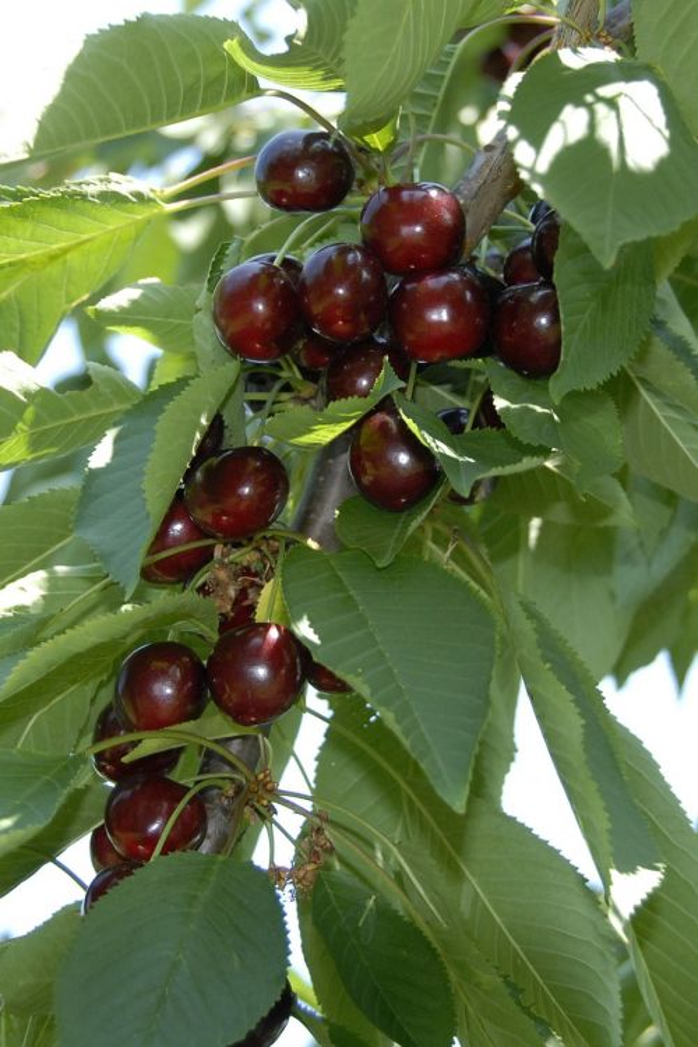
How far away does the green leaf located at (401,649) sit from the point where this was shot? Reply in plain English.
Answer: About 20.4 inches.
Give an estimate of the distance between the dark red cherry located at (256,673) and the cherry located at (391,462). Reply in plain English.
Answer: Roughly 2.5 inches in a straight line.
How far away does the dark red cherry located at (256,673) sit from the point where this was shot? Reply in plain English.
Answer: About 21.9 inches from the camera.
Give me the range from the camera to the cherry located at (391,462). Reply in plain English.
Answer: I'd estimate 22.3 inches.
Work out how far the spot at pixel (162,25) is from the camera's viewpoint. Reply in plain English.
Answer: It's 24.1 inches away.
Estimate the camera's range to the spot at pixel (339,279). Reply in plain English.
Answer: 23.0 inches or so.
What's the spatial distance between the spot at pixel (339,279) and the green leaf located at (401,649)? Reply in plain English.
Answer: Estimated: 4.6 inches.
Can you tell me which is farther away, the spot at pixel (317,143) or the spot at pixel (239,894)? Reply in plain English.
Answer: I think the spot at pixel (317,143).
